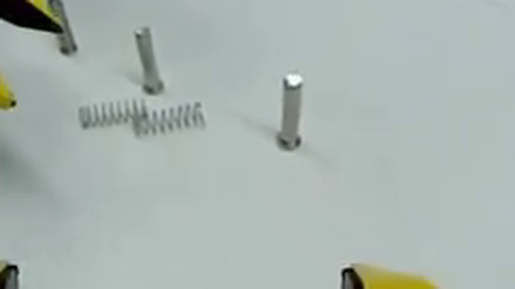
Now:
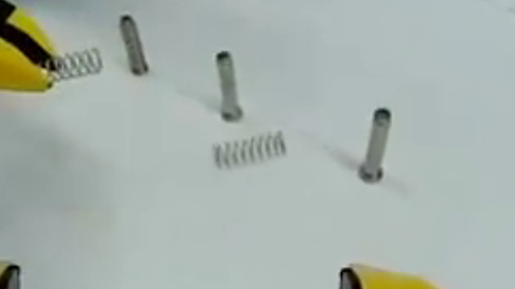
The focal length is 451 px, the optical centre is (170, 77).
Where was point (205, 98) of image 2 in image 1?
[129, 73]
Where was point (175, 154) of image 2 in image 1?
[102, 129]
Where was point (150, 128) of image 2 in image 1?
[79, 105]
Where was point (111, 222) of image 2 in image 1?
[40, 195]
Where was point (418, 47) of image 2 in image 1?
[348, 24]
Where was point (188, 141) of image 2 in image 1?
[115, 116]
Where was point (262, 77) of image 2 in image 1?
[191, 54]
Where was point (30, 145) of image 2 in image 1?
out of view
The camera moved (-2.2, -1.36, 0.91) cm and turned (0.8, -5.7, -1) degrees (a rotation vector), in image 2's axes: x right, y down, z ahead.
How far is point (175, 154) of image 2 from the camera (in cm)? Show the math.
In image 1: (102, 129)
Lens distortion: small
With the camera's turn undone = (102, 129) rotated by (-0.8, 5.7, 1) degrees = (146, 134)
Shift in x = 146 − 175 = -29 px
Pixels from centre = 146 − 170 = -24 px
Depth = (focal length × move right − pixels from centre × move ahead) ÷ shift = (451 × (-2.2) − (-24) × 0.91) ÷ (-29) = (-992.2 − (-21.84)) ÷ (-29) = -970.36 ÷ (-29) = 33.5 cm
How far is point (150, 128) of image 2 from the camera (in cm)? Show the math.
In image 1: (79, 105)
Lens distortion: small
With the camera's turn undone = (79, 105) rotated by (-0.8, 5.7, 1) degrees = (124, 110)
Shift in x = 124 − 150 = -26 px
Pixels from centre = 124 − 170 = -46 px
Depth = (focal length × move right − pixels from centre × move ahead) ÷ shift = (451 × (-2.2) − (-46) × 0.91) ÷ (-26) = (-992.2 − (-41.86)) ÷ (-26) = -950.34 ÷ (-26) = 36.6 cm
